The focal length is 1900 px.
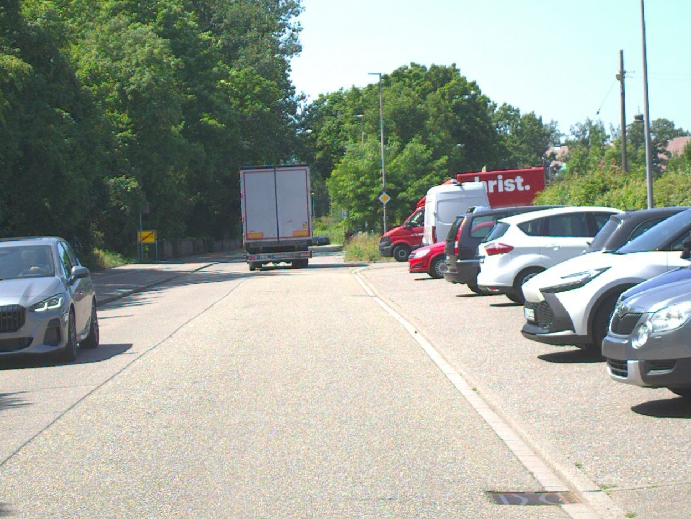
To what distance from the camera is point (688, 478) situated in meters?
11.5

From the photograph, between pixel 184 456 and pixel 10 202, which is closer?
pixel 184 456

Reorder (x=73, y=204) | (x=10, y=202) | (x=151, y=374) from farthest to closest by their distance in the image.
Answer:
(x=73, y=204) → (x=10, y=202) → (x=151, y=374)

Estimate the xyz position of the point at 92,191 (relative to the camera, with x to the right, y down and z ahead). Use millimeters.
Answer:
(-9498, -2559, 71082)

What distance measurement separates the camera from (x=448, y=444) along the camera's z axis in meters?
13.6

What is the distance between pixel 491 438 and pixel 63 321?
957 cm

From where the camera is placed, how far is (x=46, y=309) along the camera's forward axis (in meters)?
22.4

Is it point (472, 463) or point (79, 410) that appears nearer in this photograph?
point (472, 463)

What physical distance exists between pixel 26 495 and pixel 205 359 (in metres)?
11.2

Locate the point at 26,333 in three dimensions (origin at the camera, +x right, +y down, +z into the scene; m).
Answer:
(-3.77, 0.87, 22.35)

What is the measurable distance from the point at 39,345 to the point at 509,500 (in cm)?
1216

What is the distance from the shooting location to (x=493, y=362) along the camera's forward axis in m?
20.9

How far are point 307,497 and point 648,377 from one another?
4.24m

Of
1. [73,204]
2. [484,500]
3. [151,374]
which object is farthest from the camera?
[73,204]

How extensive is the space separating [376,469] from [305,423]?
2839mm

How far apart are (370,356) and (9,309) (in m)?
4.30

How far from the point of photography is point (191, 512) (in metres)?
10.4

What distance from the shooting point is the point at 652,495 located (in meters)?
10.9

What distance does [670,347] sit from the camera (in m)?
14.2

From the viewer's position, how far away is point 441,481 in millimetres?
11765

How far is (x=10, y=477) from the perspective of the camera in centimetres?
1200

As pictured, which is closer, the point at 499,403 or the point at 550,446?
the point at 550,446

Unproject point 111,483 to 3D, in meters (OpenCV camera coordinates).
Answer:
(-1.45, 1.37, 11.67)
